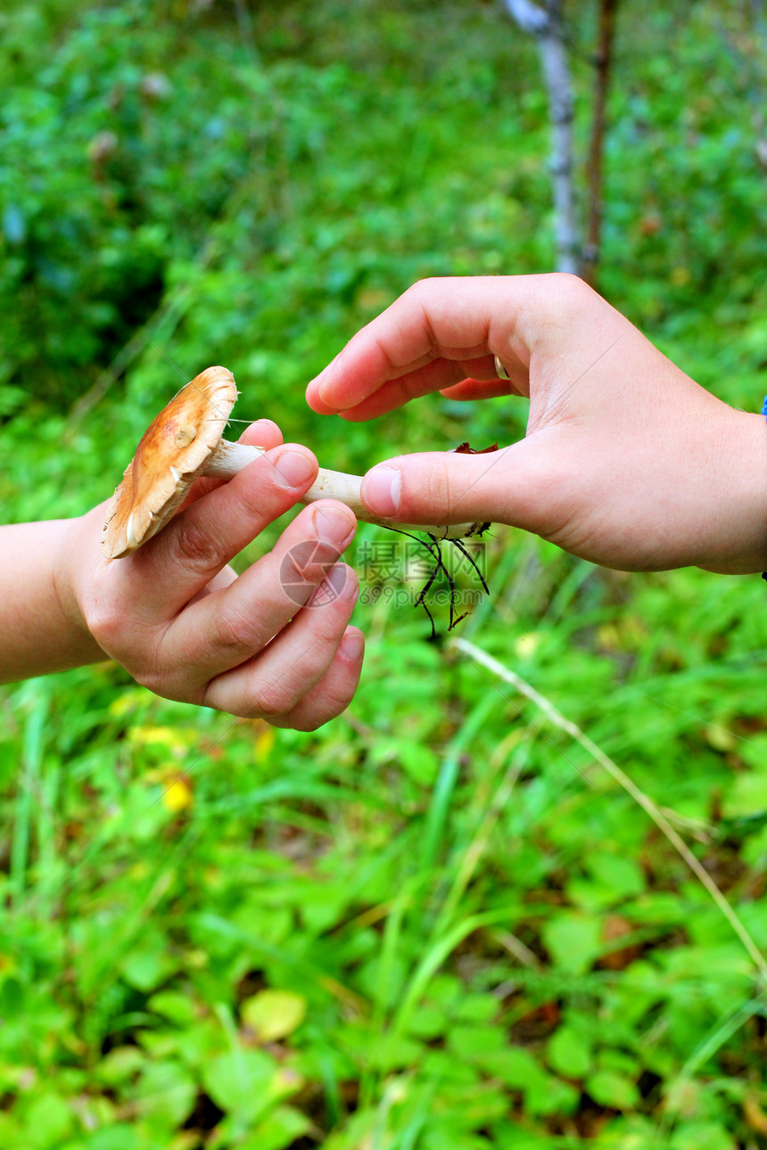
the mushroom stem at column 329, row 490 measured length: 92 mm
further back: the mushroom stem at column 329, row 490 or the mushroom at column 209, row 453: the mushroom stem
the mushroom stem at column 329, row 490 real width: 9 mm
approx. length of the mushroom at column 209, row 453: 104 mm
